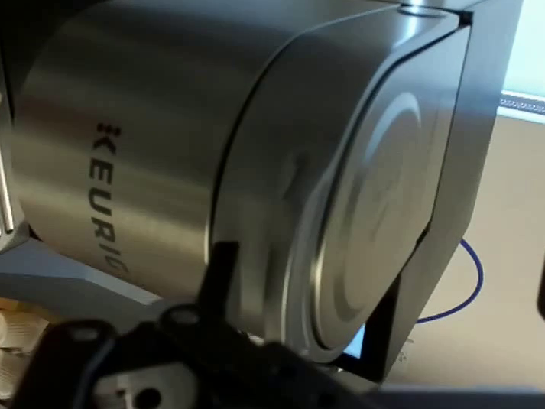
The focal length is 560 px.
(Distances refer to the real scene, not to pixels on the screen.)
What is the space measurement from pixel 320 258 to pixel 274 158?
3.3 centimetres

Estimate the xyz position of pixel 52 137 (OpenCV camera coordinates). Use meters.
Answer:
(-0.078, -0.024, 0.200)

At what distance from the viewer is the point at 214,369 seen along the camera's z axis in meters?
0.095

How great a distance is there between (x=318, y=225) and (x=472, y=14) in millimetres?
162

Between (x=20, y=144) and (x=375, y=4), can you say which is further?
(x=375, y=4)

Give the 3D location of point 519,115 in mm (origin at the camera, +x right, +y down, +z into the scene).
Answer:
(339, -122, 763)

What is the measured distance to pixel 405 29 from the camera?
0.209 m

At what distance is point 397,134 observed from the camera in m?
0.201

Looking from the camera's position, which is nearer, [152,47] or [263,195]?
[263,195]

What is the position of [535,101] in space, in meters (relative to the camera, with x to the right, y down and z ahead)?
(0.375, -0.147, 0.791)

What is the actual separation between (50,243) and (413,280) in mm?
186

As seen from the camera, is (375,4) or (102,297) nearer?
(375,4)

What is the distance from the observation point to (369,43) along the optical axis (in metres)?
0.185

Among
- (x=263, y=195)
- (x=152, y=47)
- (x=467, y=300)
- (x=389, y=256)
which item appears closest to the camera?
(x=263, y=195)

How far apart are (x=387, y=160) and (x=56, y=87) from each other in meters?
0.121

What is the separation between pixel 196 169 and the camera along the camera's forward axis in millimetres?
173

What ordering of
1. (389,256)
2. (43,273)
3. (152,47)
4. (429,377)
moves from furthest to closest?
1. (429,377)
2. (43,273)
3. (389,256)
4. (152,47)

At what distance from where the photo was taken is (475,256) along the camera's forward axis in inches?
33.43

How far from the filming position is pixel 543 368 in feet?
2.823

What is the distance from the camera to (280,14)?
0.215 metres

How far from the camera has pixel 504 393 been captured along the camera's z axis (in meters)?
0.096

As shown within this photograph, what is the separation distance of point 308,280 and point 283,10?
11.7 cm

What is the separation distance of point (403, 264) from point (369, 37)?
4.56 inches
